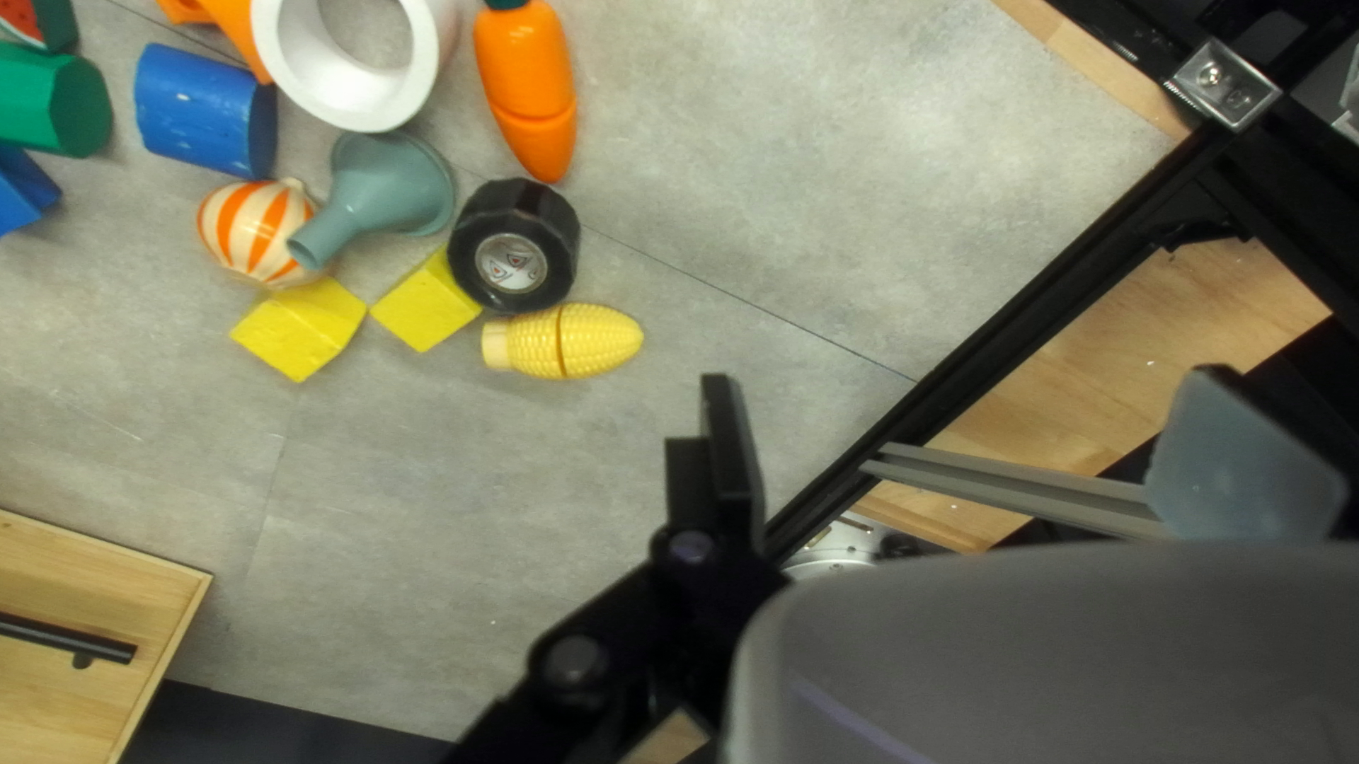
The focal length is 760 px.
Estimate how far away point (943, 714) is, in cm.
6.6
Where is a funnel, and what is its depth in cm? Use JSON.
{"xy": [382, 192], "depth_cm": 32.0}
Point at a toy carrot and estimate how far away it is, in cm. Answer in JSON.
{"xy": [531, 85], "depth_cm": 27.9}
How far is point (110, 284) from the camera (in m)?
0.38
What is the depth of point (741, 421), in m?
0.13
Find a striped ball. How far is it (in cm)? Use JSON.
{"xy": [254, 231], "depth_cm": 30.9}
